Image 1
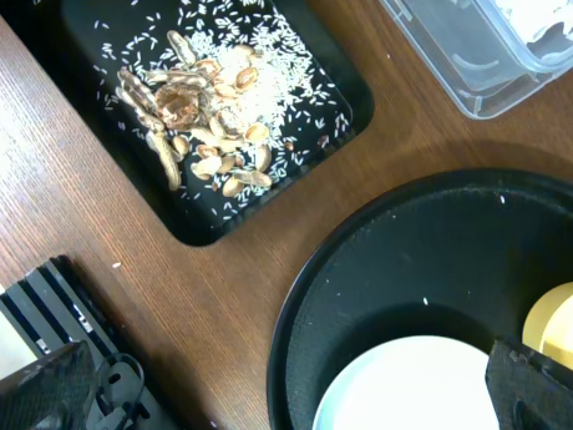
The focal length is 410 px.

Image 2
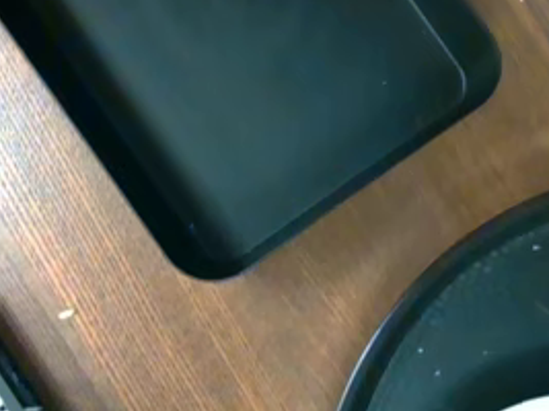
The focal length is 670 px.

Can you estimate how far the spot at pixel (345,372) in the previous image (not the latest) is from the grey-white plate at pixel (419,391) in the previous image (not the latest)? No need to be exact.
Approximately 0.07m

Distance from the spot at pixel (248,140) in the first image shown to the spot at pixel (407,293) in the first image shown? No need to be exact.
Approximately 0.19m

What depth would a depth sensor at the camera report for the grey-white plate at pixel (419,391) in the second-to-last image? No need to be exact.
Approximately 0.35m

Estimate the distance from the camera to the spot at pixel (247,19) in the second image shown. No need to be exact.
Approximately 0.37m

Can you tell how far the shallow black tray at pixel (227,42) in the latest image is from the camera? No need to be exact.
Approximately 0.37m

